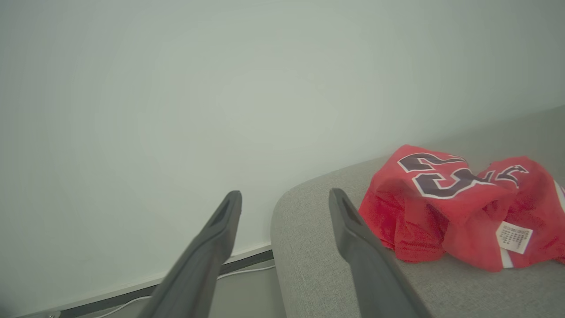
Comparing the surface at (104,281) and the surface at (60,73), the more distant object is the surface at (104,281).
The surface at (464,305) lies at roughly 18.9 cm from the camera.
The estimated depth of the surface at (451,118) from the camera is 63.9 cm.
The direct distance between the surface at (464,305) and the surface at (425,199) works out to 10.1 cm.
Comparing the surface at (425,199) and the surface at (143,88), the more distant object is the surface at (143,88).
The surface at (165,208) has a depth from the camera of 59.7 cm.
